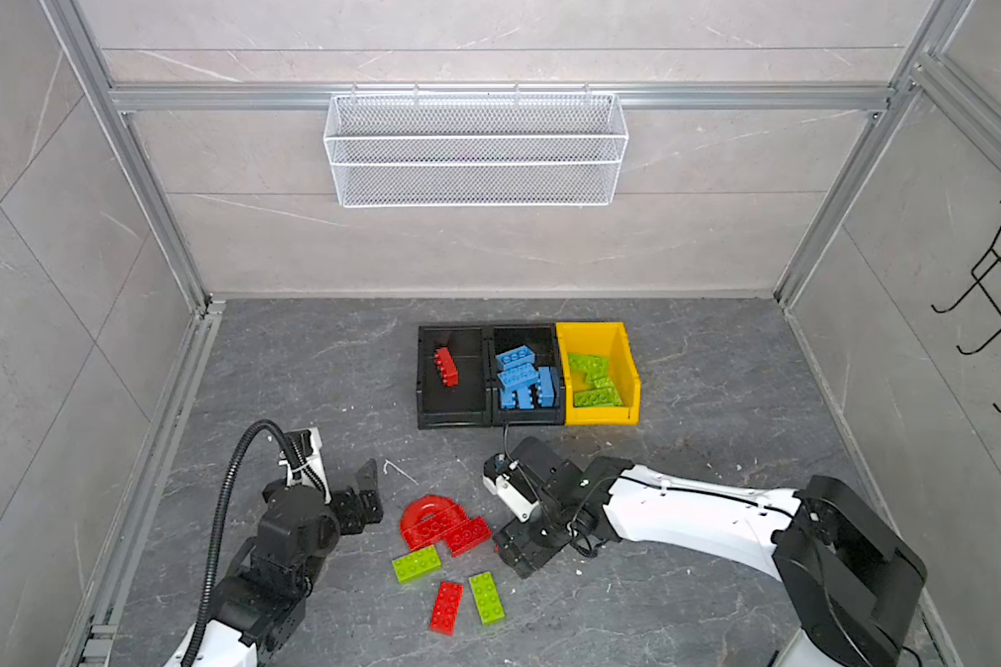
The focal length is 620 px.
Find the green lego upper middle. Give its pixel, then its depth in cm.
(600, 393), 105.5 cm
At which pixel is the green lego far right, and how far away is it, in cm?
(590, 368), 109.4 cm
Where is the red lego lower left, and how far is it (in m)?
(447, 605), 0.837 m
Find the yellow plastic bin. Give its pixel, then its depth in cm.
(601, 371), 110.6 cm
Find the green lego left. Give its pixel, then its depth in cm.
(419, 563), 87.4 cm
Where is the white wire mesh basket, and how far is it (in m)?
(372, 160), 0.956 m
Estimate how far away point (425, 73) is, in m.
0.92
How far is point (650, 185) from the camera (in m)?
1.07
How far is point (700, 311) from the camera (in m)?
1.22
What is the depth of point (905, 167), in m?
0.96
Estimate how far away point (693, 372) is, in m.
1.12
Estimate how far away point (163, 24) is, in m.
0.87
